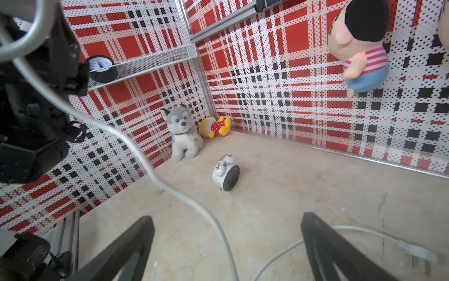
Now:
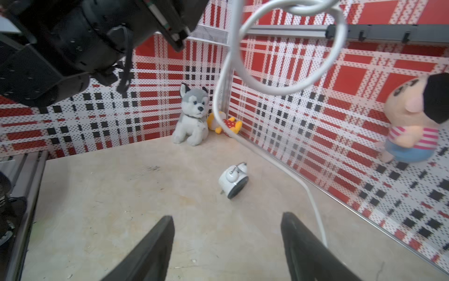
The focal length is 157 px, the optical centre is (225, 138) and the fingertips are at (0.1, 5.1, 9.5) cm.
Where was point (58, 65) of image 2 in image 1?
[29, 146]
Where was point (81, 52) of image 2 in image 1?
[37, 131]
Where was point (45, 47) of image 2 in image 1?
[15, 139]
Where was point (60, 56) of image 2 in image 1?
[29, 139]
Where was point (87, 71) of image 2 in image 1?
[56, 138]
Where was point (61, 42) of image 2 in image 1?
[21, 132]
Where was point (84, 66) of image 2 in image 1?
[48, 138]
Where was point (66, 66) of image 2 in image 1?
[37, 144]
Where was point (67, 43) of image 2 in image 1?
[24, 131]
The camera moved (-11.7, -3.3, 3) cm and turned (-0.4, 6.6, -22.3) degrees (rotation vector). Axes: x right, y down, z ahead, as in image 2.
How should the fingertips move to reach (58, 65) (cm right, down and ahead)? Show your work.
Same point in image 1: (29, 146)
Lens distortion: small
Without the rotation = (29, 146) rotated by (0.4, -6.6, 22.3) degrees = (-11, 54)
Disparity in x = -11 - 58 = -69 px
Pixels from centre = -11 - 225 = -236 px
Depth = (focal length · move right - pixels from centre · move ahead) / disparity = (157 · (-11.7) - (-236) · 3) / (-69) = (-1836.9 - (-708)) / (-69) = -1128.9 / (-69) = 16.4 cm
Right of the camera ≈ -17.6 cm
Down from the camera ≈ -7.1 cm
From the fingertips = (right, down, depth) - fingertips = (-17.6, -7.1, 16.4) - (0.1, 5.1, 9.5) = (-17.7, -12.2, 6.9) cm
Between the fingers? no
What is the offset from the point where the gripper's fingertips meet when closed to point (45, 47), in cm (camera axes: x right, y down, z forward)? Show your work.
Same point in image 1: (15, 139)
Lens distortion: small
Without the rotation = (15, 139) rotated by (0.4, -6.6, 22.3) degrees = (-25, 39)
Disparity in x = -25 - 45 = -70 px
Pixels from centre = -25 - 225 = -250 px
Depth = (focal length · move right - pixels from centre · move ahead) / disparity = (157 · (-11.7) - (-250) · 3) / (-70) = (-1836.9 - (-750)) / (-70) = -1086.9 / (-70) = 15.5 cm
Right of the camera ≈ -17.9 cm
Down from the camera ≈ -8.3 cm
From the fingertips = (right, down, depth) - fingertips = (-17.9, -8.3, 15.5) - (0.1, 5.1, 9.5) = (-18.0, -13.4, 6.0) cm
Between the fingers? no
